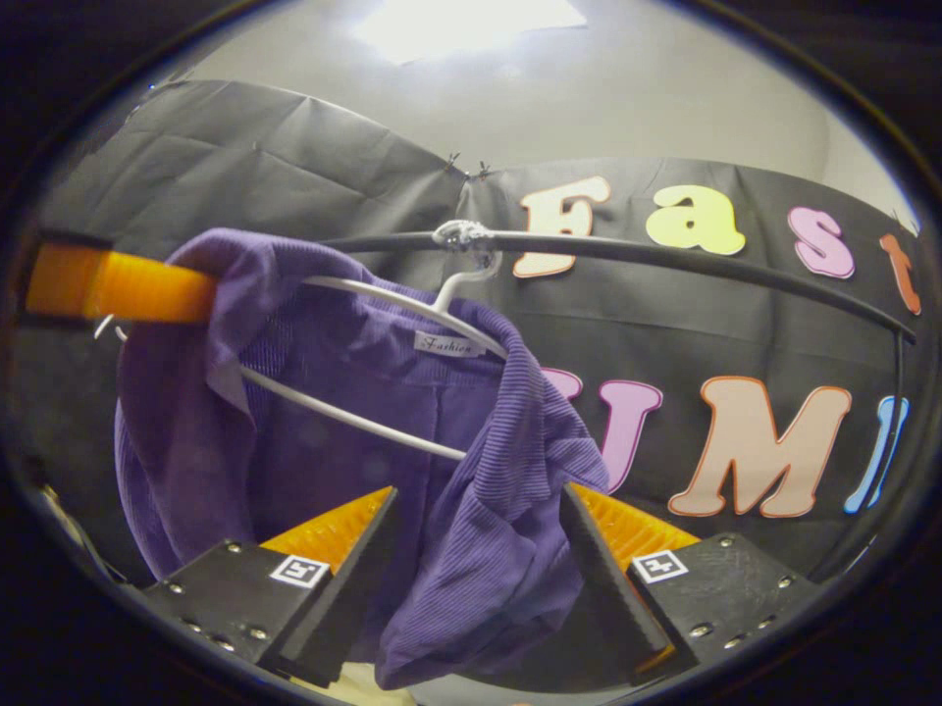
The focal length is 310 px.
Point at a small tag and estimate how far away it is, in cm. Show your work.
Position in the image: (452, 346)
Opposite edges: (415, 340), (484, 351)
Size in the image = √((484 − 415)² + (351 − 340)²) = 70 px
Real size ≈ 4.9 cm
Depth = focal length × real size ÷ size in the image = 310 × 4.9 ÷ 70 = 21.7 cm
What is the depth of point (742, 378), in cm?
38.7
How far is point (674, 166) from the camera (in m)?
0.591
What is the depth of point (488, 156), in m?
0.994
